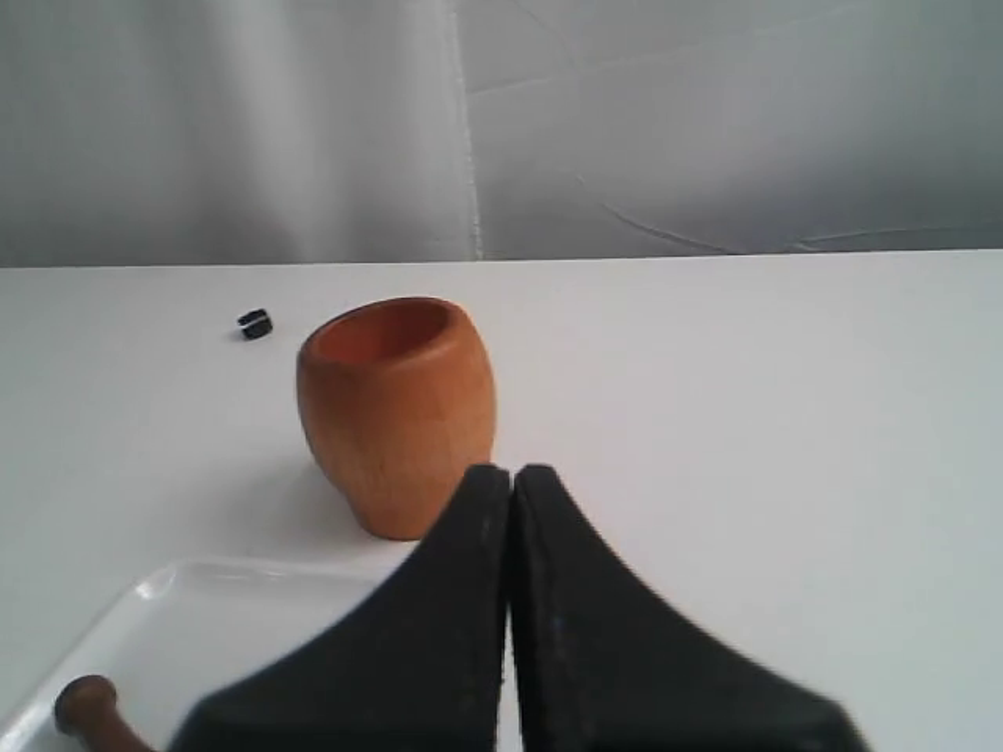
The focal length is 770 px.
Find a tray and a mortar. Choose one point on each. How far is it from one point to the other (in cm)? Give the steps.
Tray: at (190, 627), depth: about 39.3 cm
Mortar: at (397, 411), depth: about 37.9 cm
Difference in the image plane: about 15.3 cm
Depth difference = 39.3 - 37.9 = 1.4 cm
Distance = sqrt(difference in the image plane^2 + depth difference^2) = sqrt(15.3^2 + 1.4^2) = 15.4 cm
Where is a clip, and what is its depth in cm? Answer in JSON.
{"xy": [256, 325], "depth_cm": 68.8}
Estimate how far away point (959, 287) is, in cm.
58.2
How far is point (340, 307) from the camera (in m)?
0.720
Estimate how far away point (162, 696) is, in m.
0.357
